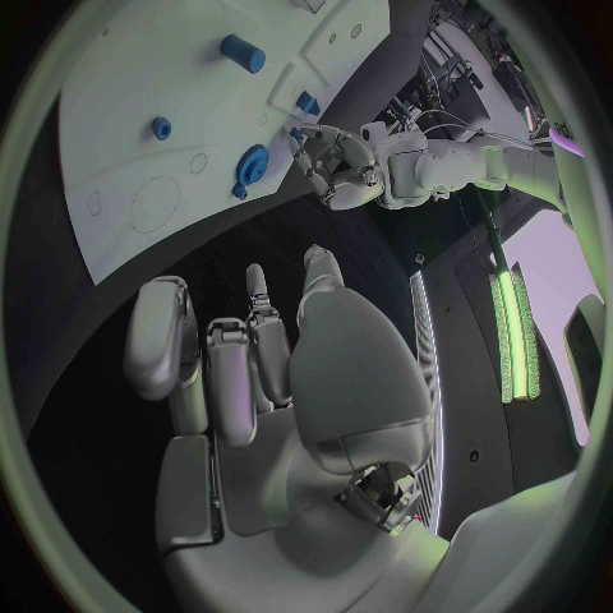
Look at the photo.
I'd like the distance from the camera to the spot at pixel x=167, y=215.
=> 168 mm
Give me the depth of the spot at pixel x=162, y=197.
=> 143 mm
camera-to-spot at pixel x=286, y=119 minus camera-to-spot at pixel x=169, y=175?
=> 77 mm
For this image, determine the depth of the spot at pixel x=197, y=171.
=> 163 mm
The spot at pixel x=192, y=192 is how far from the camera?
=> 179 mm
